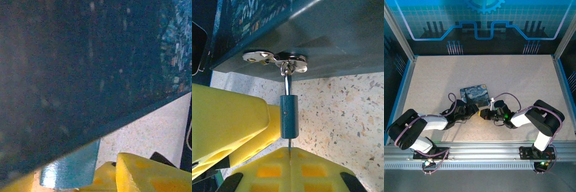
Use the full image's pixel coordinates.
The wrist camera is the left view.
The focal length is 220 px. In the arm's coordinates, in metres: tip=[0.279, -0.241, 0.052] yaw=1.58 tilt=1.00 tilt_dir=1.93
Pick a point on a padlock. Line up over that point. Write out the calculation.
Padlock: pixel (69, 168)
Spot straight below the gripper: (74, 163)
Gap right in the picture ≈ -0.006 m
Gap up in the picture ≈ 0.001 m
Picture right, in the arm's axes = (cos(yaw), sin(yaw)) = (cos(1.58), sin(1.58)) = (-0.009, 1.000)
Picture up, in the arm's axes = (-sin(yaw), cos(yaw)) = (-1.000, -0.009)
Move = gap right × picture right + gap up × picture up = -0.006 × (-0.009, 1.000) + 0.001 × (-1.000, -0.009) = (-0.001, -0.006) m
Goal = tip + move = (0.279, -0.241) + (-0.001, -0.006) = (0.278, -0.247) m
Length of the move = √((-0.001)² + (-0.006)²) = 0.006 m
Already lined up (within 0.02 m)? 0.006 < 0.02, so yes
